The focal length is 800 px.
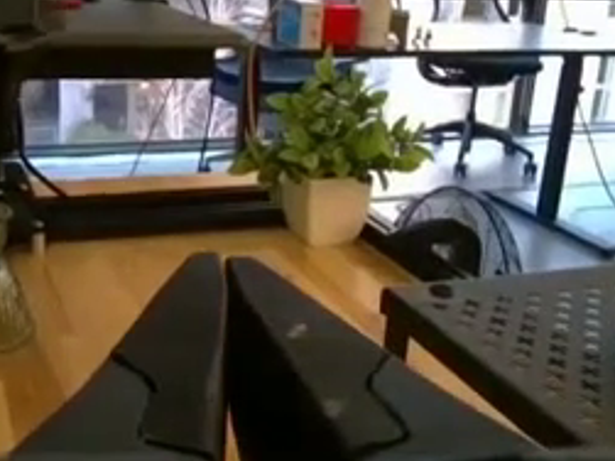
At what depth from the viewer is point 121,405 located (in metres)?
0.064

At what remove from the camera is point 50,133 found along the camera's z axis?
359.9 centimetres

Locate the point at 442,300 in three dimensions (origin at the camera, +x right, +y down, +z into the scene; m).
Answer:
(0.054, 0.028, 0.353)

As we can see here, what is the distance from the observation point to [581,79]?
335.1cm

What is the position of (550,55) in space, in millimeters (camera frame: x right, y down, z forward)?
(820, -610, 2876)

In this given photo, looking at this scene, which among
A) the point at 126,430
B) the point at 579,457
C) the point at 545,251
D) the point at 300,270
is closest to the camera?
the point at 579,457

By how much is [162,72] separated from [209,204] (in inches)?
12.66

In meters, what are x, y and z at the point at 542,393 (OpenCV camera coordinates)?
(0.077, 0.054, 0.292)

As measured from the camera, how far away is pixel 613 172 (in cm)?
425.5

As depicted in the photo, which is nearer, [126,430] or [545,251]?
[126,430]

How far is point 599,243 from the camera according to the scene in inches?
131.01

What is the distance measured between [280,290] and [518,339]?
9.88 inches

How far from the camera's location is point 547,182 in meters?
3.545

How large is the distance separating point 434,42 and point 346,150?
84.63 inches

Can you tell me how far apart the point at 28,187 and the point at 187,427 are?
72.2 centimetres

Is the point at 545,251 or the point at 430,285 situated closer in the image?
the point at 430,285

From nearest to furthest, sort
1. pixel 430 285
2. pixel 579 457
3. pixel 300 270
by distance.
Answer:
pixel 579 457 < pixel 430 285 < pixel 300 270

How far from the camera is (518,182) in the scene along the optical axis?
3.899 metres

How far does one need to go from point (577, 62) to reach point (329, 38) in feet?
4.287

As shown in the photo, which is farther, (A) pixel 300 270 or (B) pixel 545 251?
(B) pixel 545 251

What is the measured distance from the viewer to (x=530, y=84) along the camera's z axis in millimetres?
4456

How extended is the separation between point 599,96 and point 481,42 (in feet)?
7.892

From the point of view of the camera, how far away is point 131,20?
3.881 feet
